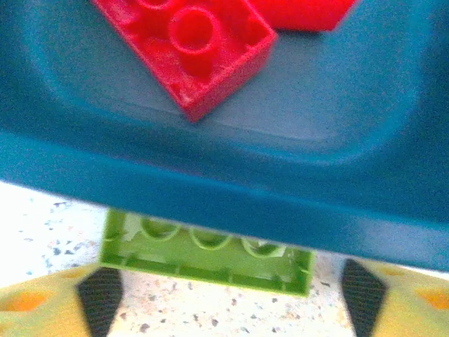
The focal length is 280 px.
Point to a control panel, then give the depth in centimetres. This image doesn't seem to have a control panel in it.
The gripper needs to line up with the upturned green brick at (x=207, y=256); what side-to-side move does that take? 0.7 centimetres left
